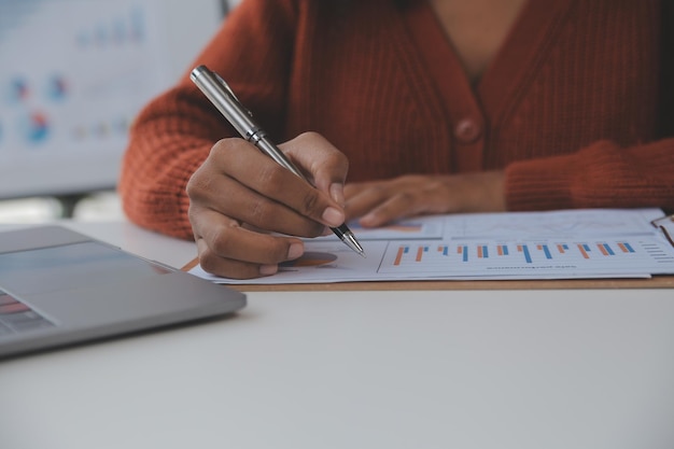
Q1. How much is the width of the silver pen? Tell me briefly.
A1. Just about 0.010 m.

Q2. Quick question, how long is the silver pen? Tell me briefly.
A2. It's about 0.132 m long.

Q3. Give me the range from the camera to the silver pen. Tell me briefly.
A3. Somewhere near 0.642 m.

